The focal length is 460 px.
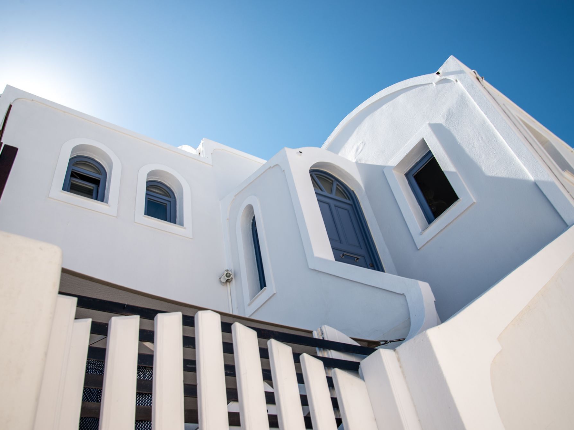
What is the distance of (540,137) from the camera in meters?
8.52

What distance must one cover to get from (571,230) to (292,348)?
3395 mm

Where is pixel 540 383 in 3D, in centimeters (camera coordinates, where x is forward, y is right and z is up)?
(329, 182, -121)

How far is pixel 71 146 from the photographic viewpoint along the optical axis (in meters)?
7.38

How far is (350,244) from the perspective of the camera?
7.14 metres

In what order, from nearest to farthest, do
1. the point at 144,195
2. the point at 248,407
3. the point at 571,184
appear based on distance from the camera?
1. the point at 248,407
2. the point at 571,184
3. the point at 144,195

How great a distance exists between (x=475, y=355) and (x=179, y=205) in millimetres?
6268

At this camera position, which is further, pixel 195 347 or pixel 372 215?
pixel 372 215

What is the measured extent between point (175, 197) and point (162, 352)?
6.47 meters

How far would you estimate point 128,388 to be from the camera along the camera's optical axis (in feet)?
6.57

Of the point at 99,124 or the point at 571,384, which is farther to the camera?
the point at 99,124

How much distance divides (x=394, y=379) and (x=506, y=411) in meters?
0.79

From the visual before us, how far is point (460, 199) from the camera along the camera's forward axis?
245 inches

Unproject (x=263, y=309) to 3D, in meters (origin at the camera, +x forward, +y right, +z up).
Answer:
(6.57, -0.34, -1.35)

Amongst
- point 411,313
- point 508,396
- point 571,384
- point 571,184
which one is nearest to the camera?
point 508,396

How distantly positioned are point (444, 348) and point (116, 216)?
5525mm

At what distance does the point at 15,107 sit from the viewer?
7.33 m

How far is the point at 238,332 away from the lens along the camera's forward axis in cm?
249

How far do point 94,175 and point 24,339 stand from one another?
640 centimetres

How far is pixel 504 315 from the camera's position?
10.7 feet

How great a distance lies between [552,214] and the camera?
5202 millimetres

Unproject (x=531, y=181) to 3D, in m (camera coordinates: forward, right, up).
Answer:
(5.48, 2.93, 0.40)
